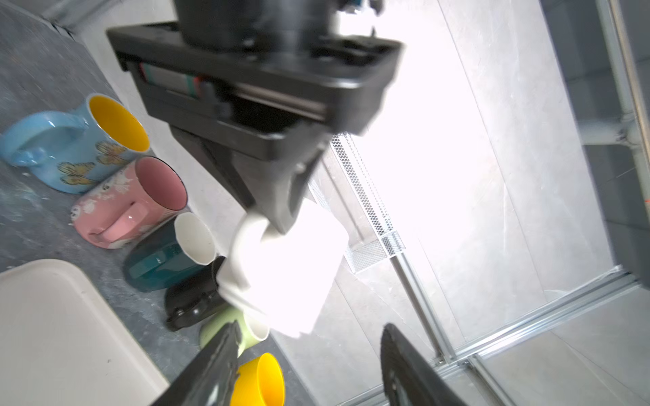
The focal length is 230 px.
You point straight at the yellow mug at pixel x=265, y=378 after moving 76 millimetres left and 352 millimetres down.
Along the camera's viewing axis, the yellow mug at pixel x=265, y=378 is 402 millimetres out.
